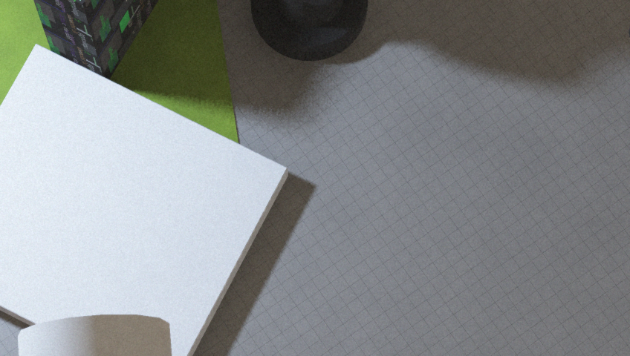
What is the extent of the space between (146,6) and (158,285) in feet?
0.846

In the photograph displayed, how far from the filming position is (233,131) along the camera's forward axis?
1.941 m

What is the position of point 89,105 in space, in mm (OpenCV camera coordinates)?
(-200, -64, 1914)

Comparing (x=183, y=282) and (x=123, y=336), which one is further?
(x=183, y=282)

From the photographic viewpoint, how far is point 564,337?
189.9 cm

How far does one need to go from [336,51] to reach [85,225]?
0.912ft

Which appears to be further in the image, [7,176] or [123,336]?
[7,176]

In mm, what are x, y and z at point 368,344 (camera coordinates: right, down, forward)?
(47, 147, 1896)

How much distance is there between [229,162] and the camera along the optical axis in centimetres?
190.2

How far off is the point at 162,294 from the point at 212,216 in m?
0.082

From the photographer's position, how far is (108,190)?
1.894 m

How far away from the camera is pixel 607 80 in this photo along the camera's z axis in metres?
1.960

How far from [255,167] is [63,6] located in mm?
240

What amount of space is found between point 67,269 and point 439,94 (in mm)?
371

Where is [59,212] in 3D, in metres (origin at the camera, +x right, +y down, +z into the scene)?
(-0.223, 0.030, 1.889)

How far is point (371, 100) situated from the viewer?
1953 millimetres

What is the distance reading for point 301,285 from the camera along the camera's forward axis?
190.9cm

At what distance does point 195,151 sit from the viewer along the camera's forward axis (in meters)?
1.904

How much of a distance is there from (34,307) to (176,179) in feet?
0.548

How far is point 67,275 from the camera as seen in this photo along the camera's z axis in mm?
1875
